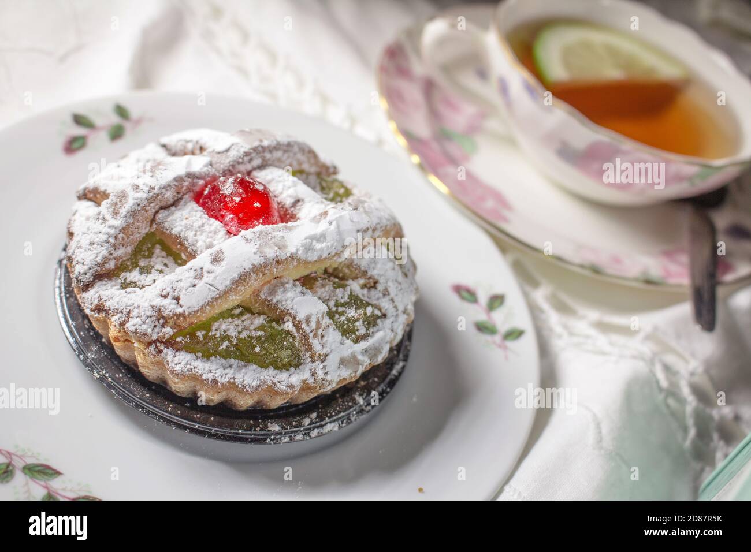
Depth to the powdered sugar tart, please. 199 mm.
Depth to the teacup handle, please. 298 mm.
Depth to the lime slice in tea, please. 311 mm.
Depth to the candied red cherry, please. 211 mm.
